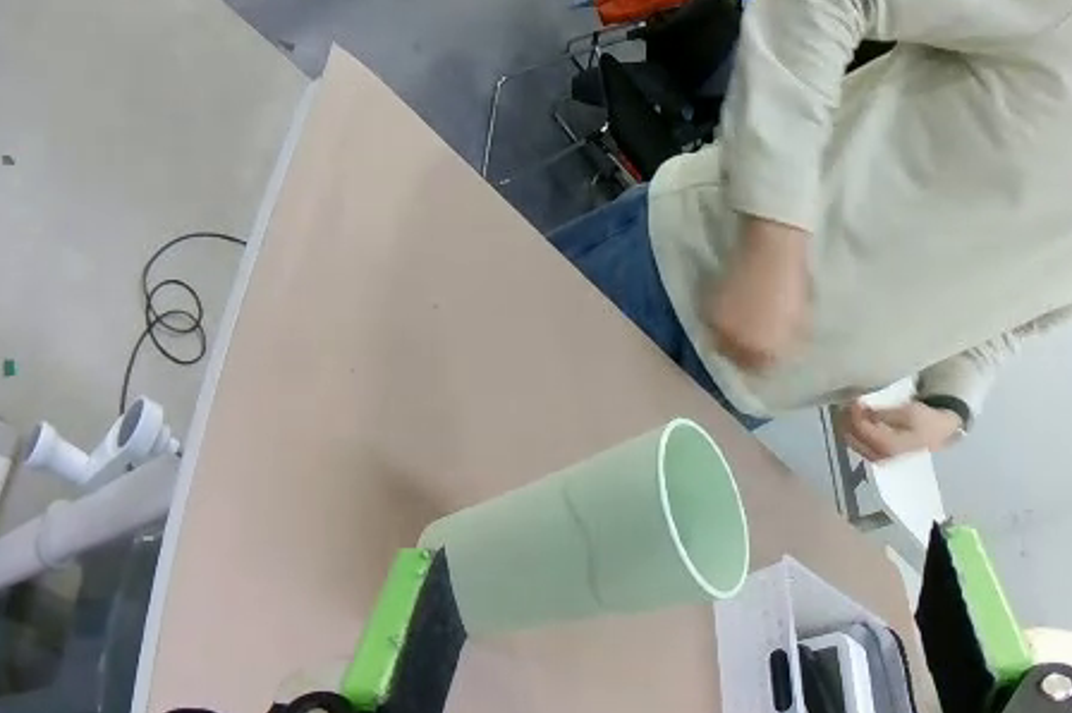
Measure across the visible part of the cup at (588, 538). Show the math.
Actual size ≈ 7.5 cm
Edge pixels: (559, 470), (621, 612)
Size in the image = √((621 − 559)² + (612 − 470)²) = 155 px
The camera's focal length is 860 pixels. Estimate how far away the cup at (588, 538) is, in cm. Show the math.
Depth = focal length × actual size ÷ size in the image = 860 × 7.5 ÷ 155 = 41.6 cm
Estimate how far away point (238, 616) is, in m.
0.334
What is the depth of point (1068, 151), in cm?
71.5
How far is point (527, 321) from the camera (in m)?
0.633
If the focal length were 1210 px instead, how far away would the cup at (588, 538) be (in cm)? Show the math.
Depth = focal length × actual size ÷ size in the image = 1210 × 7.5 ÷ 155 = 58.5 cm
